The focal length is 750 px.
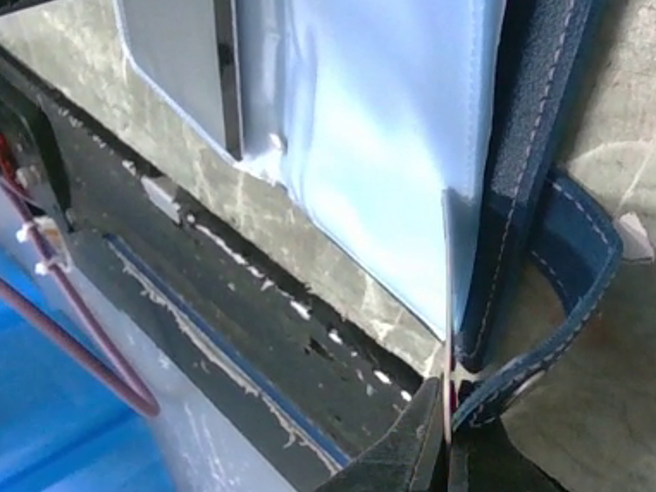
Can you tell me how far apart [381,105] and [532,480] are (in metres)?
0.081

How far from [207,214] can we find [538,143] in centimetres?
18.2

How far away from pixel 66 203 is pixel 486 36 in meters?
0.348

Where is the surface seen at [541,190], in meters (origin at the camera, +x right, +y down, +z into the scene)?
(0.036, -0.010, 0.123)

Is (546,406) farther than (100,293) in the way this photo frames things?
No

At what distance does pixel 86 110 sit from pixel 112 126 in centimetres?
2.6

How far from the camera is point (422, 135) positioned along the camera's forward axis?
0.446 feet

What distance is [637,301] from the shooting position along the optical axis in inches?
4.75

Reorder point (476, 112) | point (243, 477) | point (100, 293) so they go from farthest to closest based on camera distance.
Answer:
point (100, 293) > point (243, 477) > point (476, 112)

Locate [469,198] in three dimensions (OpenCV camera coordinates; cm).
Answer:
(2.5, -0.8, 13.1)

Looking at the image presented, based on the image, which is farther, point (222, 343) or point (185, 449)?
point (185, 449)

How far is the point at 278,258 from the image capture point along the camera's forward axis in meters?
0.242

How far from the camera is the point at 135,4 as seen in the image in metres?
0.214

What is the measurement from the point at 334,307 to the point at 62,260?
34.7 centimetres

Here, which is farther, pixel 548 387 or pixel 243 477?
pixel 243 477

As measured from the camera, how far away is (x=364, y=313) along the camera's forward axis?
0.689 ft

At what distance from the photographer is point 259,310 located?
275mm

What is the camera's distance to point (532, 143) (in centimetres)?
11.7

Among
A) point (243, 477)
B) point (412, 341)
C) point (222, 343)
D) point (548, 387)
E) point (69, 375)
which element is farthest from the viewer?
point (69, 375)

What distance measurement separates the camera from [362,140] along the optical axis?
0.510ft

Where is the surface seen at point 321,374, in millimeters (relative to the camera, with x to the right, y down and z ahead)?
(-2, 43, 253)

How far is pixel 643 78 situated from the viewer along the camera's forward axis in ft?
0.338
